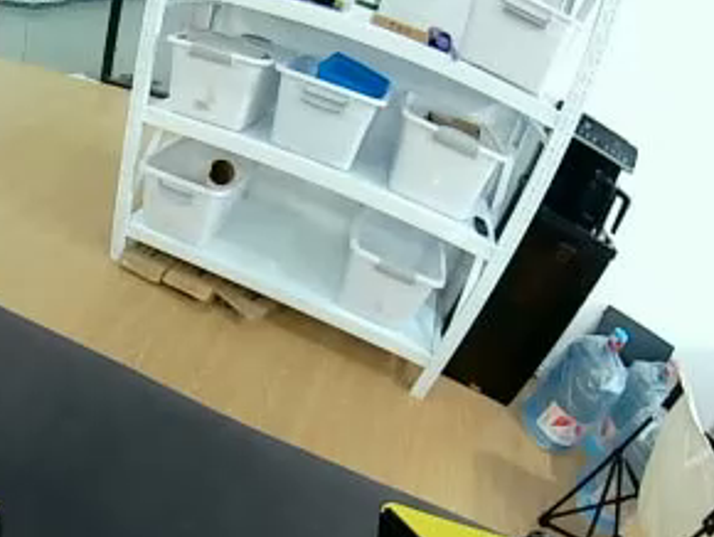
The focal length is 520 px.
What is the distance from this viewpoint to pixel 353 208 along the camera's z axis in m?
1.96

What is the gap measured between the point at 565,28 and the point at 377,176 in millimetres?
670

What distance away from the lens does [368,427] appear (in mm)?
1450

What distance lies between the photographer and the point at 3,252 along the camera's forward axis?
56.14 inches

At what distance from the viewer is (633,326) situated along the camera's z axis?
6.001 feet

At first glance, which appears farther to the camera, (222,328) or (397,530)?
(222,328)

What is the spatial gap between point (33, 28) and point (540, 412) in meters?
3.71

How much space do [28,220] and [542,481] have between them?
200.5cm

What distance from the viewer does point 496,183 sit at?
1.61 metres

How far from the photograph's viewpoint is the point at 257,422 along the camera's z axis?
131.0 centimetres

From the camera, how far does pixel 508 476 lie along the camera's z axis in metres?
1.50

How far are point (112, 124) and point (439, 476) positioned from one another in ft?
7.62

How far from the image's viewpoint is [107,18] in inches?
110.61

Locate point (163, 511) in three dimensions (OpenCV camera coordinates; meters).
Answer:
(-0.123, 0.163, 0.303)

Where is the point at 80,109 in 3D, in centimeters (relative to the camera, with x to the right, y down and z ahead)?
(-147.7, -94.0, 252.3)

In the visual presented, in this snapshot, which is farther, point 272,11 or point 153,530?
point 272,11

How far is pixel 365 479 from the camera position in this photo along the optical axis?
398mm

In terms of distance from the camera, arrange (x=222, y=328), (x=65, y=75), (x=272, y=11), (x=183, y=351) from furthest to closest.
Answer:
1. (x=65, y=75)
2. (x=222, y=328)
3. (x=183, y=351)
4. (x=272, y=11)

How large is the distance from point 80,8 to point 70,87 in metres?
0.60

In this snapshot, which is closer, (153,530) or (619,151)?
(153,530)

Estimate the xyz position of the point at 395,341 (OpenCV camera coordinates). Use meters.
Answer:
(0.120, 0.219, 1.596)

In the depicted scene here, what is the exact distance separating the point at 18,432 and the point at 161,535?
131 mm

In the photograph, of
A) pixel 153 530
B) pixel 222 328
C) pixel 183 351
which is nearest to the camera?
pixel 153 530
